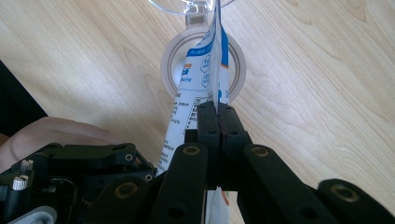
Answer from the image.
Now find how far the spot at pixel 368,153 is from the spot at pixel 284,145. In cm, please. 12 cm
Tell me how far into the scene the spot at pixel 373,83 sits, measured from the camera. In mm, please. 284 mm
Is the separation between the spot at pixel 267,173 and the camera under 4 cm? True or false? False
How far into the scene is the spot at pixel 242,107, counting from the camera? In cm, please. 28 cm
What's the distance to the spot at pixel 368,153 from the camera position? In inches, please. 11 in
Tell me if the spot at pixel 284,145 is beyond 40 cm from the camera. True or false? False
